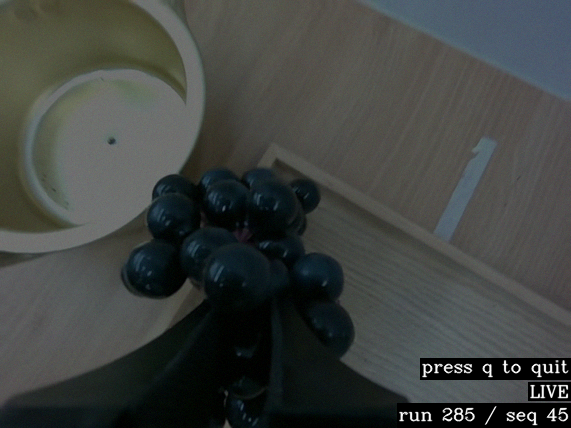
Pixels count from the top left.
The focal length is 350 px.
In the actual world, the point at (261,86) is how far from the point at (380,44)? 10.0 centimeters
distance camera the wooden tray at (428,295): 22.2 centimeters
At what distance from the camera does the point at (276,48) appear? 27.0 centimeters
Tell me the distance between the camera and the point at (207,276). 9.7 centimeters
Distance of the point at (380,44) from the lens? 27.0 centimeters
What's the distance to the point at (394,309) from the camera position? 22.1 centimeters
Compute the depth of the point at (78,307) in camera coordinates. 23.3 centimeters
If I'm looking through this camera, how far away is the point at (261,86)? 26.4 centimeters
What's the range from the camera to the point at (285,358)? 6.9 centimeters
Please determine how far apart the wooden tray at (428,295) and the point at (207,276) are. 17.2 centimeters
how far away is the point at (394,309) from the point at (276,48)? 21.3 centimeters
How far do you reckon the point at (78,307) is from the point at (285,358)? 21.9 centimeters
